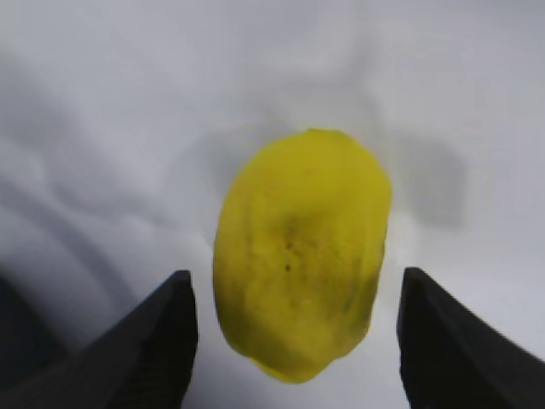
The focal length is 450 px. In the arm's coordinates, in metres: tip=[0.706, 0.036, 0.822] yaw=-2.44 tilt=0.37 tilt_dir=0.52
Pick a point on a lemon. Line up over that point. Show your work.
Lemon: pixel (301, 251)
Where the gripper would land: (293, 300)
Offset right in the picture ≈ 0.006 m
Offset up in the picture ≈ 0.021 m
Picture right, in the arm's axes = (cos(yaw), sin(yaw)) = (cos(-2.44), sin(-2.44)) = (-0.764, -0.645)
Picture up, in the arm's axes = (-sin(yaw), cos(yaw)) = (0.645, -0.764)
Move = offset right * picture right + offset up * picture up = 0.006 * (-0.764, -0.645) + 0.021 * (0.645, -0.764) = (0.009, -0.020) m
New position = tip + move = (0.706, 0.036) + (0.009, -0.020) = (0.715, 0.016) m
Length of the move = sqrt(0.009^2 + (-0.020)^2) = 0.022 m
Lined up before moving (within 0.02 m)? 0.022 >= 0.02, so no
